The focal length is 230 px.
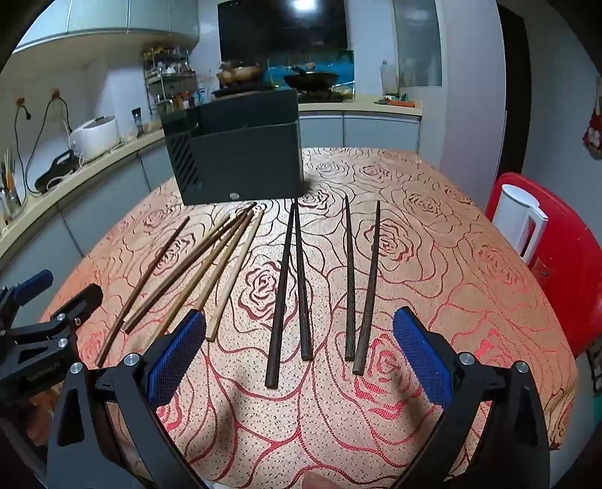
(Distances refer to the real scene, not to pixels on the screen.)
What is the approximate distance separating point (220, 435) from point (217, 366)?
53mm

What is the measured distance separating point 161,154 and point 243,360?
105.9 cm

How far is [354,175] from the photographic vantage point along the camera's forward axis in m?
0.410

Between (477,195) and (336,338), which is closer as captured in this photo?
(336,338)

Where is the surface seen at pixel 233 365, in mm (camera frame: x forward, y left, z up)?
(146, 47, -84)

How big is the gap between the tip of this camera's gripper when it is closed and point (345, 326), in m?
0.057

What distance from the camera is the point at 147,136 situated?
76.6 centimetres

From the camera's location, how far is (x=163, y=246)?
27.3 cm

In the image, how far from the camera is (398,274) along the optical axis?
20.6 cm

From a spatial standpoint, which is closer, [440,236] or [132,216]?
[440,236]

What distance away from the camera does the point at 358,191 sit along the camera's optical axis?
1.157ft

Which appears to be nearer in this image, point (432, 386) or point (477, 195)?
point (432, 386)

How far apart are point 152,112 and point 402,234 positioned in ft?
5.290

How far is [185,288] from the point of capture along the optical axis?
204mm

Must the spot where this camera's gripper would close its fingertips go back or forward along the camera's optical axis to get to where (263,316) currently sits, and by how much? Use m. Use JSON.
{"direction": "forward", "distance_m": 0.052}

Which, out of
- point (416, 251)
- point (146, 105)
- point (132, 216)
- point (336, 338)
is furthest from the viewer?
point (146, 105)

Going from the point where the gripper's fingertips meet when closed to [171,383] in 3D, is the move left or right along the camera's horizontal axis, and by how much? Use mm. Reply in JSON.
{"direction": "left", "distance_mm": 50}

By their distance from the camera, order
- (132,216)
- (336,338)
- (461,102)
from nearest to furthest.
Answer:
1. (336,338)
2. (132,216)
3. (461,102)

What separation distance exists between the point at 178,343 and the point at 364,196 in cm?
31.6

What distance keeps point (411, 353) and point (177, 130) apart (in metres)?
0.383

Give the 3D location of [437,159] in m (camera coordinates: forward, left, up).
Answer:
(0.780, -0.569, 0.358)

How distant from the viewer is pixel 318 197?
342 mm

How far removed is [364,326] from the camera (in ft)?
0.537

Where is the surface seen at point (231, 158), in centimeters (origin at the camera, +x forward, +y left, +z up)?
(31.0, 9.8, 12.9)

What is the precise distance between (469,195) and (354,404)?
1042mm

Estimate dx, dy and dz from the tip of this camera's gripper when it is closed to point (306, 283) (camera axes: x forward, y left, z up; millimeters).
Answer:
(77, -6, 4)

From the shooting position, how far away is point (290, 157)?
30.6 cm
